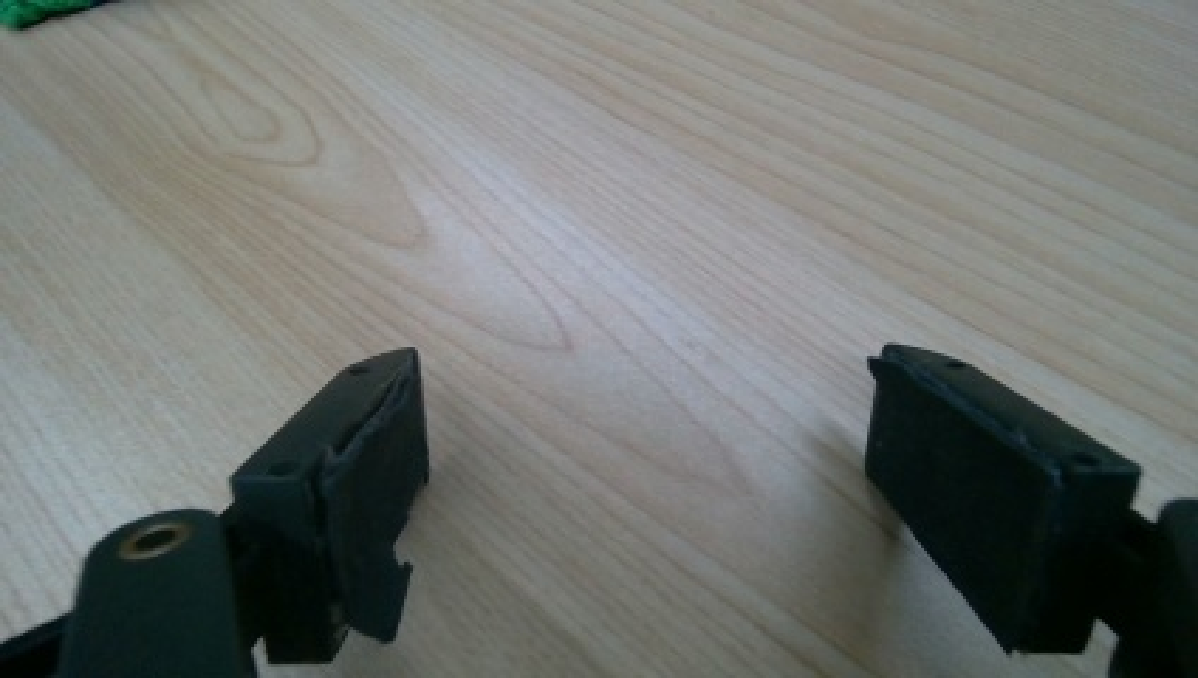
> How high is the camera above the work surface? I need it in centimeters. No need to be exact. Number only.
11
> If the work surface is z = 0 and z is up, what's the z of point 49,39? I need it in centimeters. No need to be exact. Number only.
0
